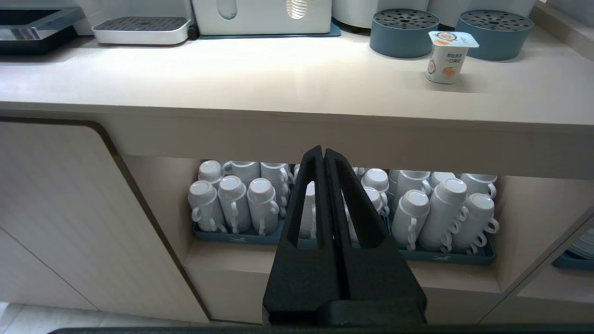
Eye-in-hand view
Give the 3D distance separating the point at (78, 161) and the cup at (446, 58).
They're about 0.622 meters apart.
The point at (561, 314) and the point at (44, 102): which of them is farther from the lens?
The point at (561, 314) is more distant.
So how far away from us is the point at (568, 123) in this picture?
Estimated at 0.387 meters.
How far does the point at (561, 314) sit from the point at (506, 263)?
Estimated: 0.227 meters.
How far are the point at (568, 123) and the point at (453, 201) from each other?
Somewhere around 0.319 meters.
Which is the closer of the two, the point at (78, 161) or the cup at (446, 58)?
The cup at (446, 58), by the look of it.
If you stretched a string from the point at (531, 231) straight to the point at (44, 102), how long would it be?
They're about 0.916 meters apart.
